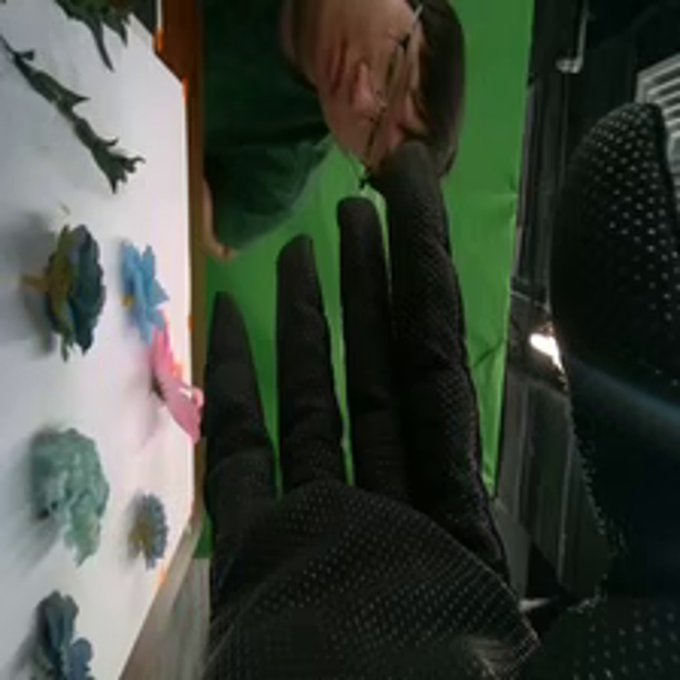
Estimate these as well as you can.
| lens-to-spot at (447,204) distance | 1.42m |
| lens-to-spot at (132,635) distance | 0.29m |
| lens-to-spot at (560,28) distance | 2.28m |
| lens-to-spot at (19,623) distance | 0.18m |
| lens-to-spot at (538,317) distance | 2.46m |
